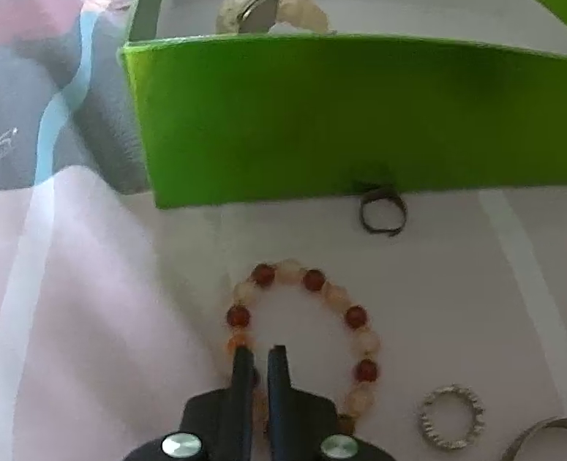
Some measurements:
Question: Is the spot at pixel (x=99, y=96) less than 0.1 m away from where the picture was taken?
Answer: No

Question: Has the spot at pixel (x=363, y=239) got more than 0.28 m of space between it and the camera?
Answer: No

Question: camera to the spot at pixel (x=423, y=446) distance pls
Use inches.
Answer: Around 4.9 in

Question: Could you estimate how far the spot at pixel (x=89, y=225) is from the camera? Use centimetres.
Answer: Around 16.6 cm

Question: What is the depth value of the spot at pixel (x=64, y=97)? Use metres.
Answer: Around 0.220 m

